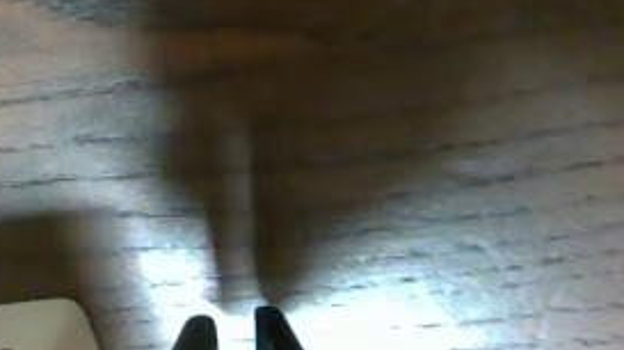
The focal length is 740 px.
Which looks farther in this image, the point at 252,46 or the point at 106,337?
the point at 106,337

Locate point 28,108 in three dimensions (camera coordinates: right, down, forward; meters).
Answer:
(-0.037, -0.009, 0.093)

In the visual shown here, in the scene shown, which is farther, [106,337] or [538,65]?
[106,337]

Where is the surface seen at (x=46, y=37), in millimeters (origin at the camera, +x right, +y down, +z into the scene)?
(-33, -17, 89)

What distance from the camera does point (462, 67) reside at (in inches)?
3.52

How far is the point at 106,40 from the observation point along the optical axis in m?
0.089

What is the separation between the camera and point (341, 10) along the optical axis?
0.087 metres

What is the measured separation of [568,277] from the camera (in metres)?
0.102

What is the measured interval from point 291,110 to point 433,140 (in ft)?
0.058

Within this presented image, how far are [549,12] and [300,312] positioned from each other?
2.00 inches

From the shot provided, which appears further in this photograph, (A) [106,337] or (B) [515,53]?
(A) [106,337]

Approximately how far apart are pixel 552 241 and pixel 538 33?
0.028 metres

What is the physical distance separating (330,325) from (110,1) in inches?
2.11

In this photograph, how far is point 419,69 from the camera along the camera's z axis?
90 mm

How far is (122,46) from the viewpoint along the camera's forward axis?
89 millimetres

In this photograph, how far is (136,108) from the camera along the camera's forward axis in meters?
0.093

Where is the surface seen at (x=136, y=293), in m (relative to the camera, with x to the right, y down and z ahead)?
(-0.025, 0.017, 0.106)

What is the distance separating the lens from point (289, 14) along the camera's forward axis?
87mm

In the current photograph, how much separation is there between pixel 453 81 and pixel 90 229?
0.052 meters

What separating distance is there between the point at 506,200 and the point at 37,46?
0.204 ft

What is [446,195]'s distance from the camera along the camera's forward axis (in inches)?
3.82
